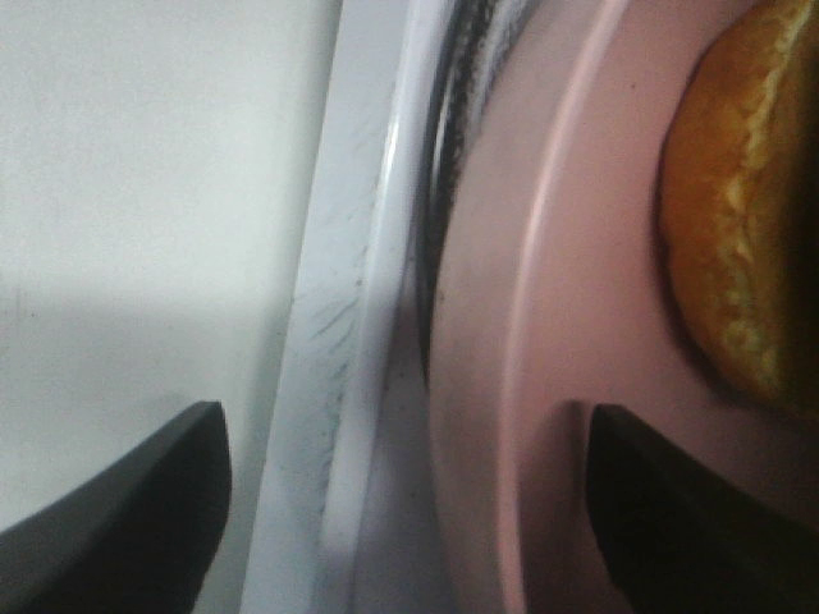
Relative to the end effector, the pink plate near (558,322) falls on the right.
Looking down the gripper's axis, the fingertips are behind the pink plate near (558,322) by 1.4 cm.
